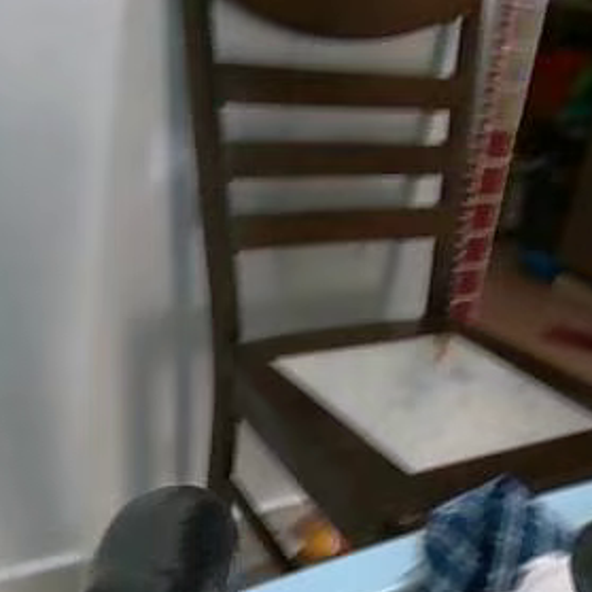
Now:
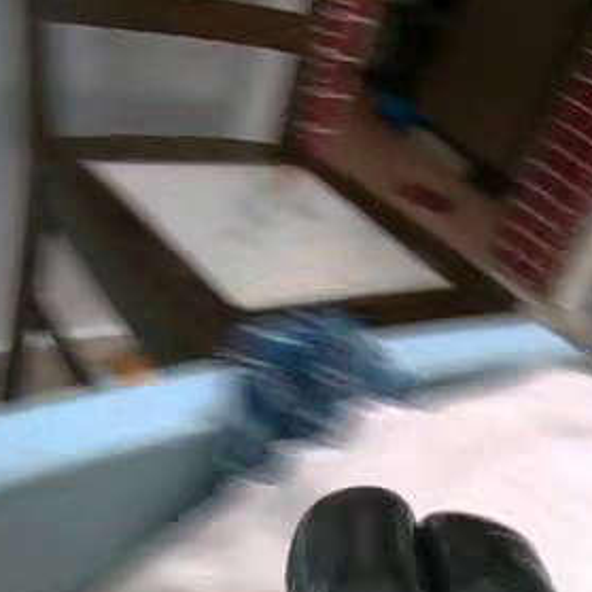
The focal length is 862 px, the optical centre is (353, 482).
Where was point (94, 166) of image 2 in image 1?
[272, 363]
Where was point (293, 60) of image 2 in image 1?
[433, 244]
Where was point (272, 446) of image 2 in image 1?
out of view
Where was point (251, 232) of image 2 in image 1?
[414, 401]
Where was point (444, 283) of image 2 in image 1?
out of view
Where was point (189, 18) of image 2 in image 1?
[345, 227]
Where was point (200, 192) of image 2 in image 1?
[366, 371]
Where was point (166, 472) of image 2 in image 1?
out of view
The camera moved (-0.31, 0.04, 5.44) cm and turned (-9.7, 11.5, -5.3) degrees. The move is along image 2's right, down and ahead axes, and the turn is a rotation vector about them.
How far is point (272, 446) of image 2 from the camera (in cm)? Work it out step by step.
Same point in image 1: out of view, so can't triangulate
Depth by eye ≈ 26.2 cm
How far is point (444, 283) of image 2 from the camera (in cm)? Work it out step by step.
Same point in image 1: out of view, so can't triangulate
Depth by eye ≈ 90.3 cm
